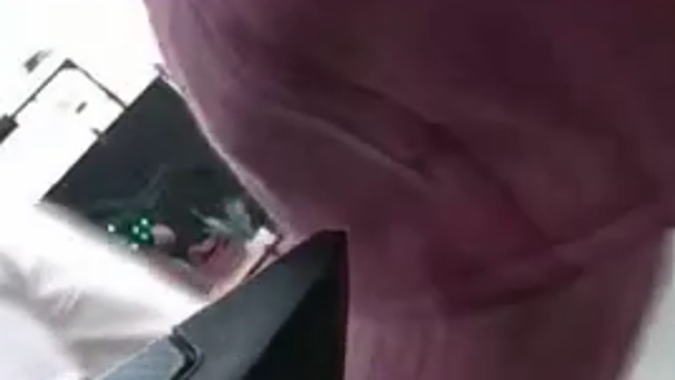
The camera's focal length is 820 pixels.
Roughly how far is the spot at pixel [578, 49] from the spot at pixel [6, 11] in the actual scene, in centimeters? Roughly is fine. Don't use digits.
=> Three hundred eighty-four centimetres
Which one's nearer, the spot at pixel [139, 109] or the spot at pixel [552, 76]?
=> The spot at pixel [552, 76]
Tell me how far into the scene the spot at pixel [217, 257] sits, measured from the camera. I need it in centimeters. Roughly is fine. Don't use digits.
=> Three hundred fifty-eight centimetres
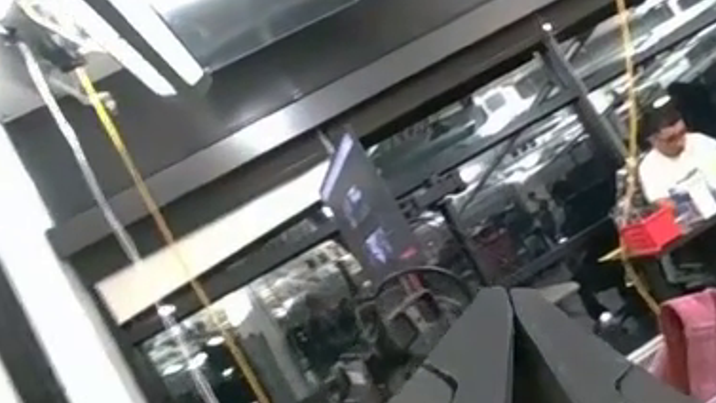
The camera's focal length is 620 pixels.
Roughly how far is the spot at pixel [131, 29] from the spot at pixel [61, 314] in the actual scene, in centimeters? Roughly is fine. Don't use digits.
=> Two hundred eight centimetres
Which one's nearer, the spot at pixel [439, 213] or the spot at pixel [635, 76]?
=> The spot at pixel [439, 213]
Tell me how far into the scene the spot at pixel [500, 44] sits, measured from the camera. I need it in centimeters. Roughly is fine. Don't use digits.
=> Three hundred fifty-six centimetres
